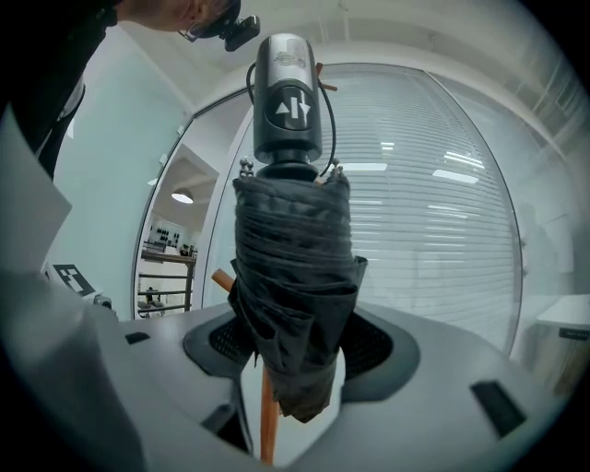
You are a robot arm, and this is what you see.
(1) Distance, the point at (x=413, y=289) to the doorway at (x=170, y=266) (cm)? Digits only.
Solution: 474.2
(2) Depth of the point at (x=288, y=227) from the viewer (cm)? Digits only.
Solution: 6.4
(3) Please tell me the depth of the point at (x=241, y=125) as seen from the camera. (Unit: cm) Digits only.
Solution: 54.7
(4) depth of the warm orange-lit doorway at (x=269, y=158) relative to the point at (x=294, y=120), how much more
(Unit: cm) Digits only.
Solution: can't see any warm orange-lit doorway
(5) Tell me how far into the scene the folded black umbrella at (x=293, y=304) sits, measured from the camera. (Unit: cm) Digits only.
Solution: 6.3
